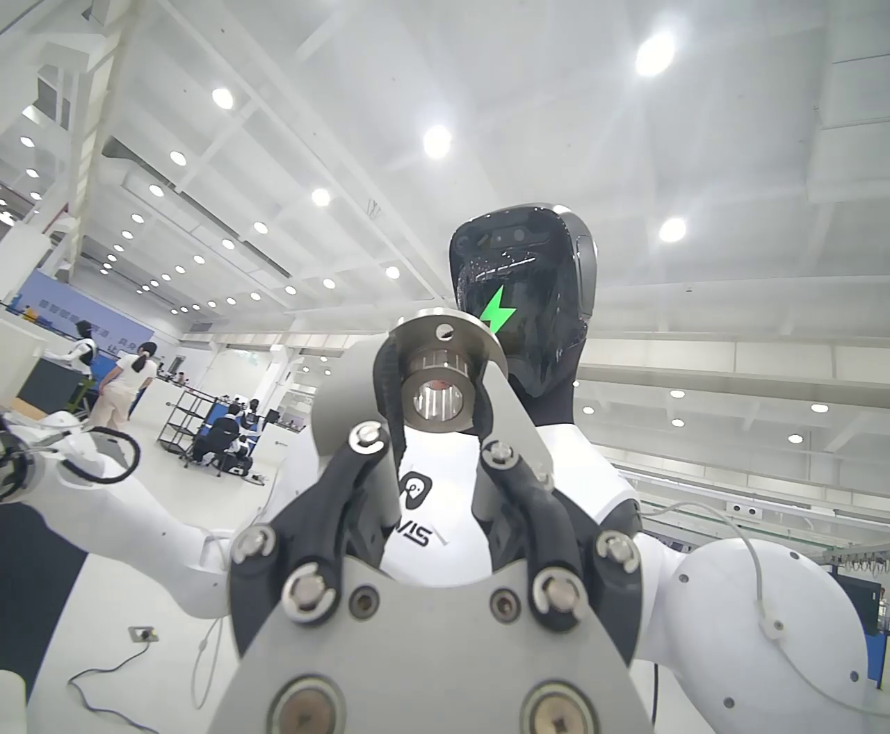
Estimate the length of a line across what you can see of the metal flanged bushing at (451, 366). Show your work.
True size: about 5.0 cm
Endpoints: (442, 308), (461, 429)
Size in the image = sqrt((461 - 442)^2 + (429 - 308)^2) = 122 px
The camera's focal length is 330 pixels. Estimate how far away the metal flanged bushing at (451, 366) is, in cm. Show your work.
Distance = focal length * true size / size in the image = 330 * 5.0 / 122 = 13.5 cm
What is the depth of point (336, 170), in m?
4.81
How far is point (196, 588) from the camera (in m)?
0.47
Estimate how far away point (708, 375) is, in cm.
535.3
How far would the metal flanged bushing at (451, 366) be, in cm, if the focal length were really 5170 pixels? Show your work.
Distance = focal length * true size / size in the image = 5170 * 5.0 / 122 = 211.9 cm
